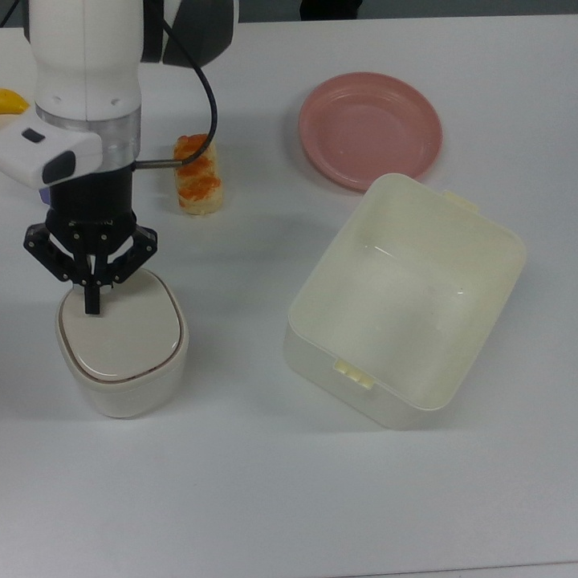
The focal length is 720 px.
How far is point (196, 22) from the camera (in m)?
0.61
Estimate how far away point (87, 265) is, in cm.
68.6
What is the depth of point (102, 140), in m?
0.58
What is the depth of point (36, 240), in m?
0.67
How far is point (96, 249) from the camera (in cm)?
68.3
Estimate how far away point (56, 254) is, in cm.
69.4
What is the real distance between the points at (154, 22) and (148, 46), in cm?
2.6
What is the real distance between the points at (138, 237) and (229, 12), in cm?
21.7
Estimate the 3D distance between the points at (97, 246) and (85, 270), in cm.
3.7
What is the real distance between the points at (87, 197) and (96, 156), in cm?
4.7
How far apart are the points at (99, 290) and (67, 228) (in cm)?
8.2
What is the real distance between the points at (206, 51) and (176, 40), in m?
0.03
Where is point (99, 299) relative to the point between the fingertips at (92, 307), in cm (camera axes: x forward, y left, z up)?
-1.7, -0.9, 0.9
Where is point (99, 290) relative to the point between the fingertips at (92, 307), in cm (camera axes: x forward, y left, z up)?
-2.3, -1.0, 1.8
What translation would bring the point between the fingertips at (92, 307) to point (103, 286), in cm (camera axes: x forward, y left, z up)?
-3.3, -1.5, 2.2
